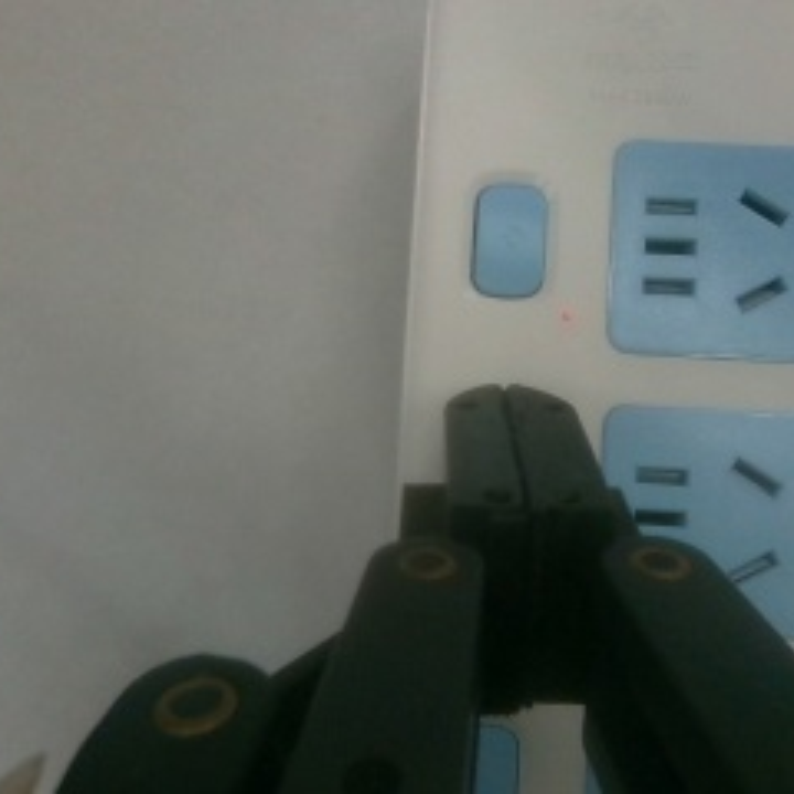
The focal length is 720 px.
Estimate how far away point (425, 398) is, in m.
0.11
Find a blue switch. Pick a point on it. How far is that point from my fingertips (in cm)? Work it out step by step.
Where the fingertips would meet: at (495, 438), depth: about 11.2 cm
Blue switch: at (507, 243), depth: about 11.2 cm
Ahead = object depth - fingertip depth = 11.2 - 11.2 = 0.0 cm
Right of the fingertips: about 0.2 cm
Down from the fingertips: about -3.0 cm
Total distance = sqrt(ahead^2 + right^2 + down^2) = sqrt(0.0^2 + 0.2^2 + (-3.0)^2) = 3.0 cm
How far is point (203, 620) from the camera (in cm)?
13.8
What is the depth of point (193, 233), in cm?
14.3
